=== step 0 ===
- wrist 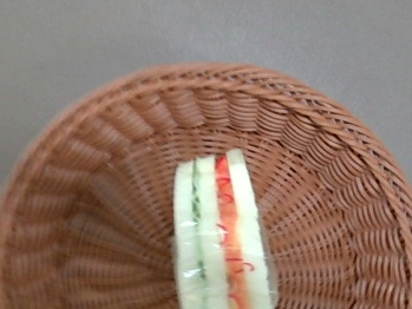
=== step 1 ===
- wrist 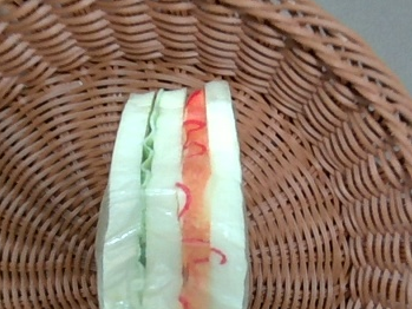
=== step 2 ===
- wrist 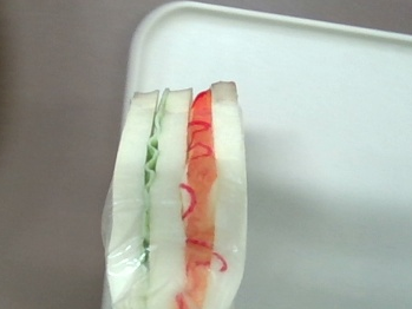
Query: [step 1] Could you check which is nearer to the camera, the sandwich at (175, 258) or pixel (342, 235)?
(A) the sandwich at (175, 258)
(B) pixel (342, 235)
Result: A
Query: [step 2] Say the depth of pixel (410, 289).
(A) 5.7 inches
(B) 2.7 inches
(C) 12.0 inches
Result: C
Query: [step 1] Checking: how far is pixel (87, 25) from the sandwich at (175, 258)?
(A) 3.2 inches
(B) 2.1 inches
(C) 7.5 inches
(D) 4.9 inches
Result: D
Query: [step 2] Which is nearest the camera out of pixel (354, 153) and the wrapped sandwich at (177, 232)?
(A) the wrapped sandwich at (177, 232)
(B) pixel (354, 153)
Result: A
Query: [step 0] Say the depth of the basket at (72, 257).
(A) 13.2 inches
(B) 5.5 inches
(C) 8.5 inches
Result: A
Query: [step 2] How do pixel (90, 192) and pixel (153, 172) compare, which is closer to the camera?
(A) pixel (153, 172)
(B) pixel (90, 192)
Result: A
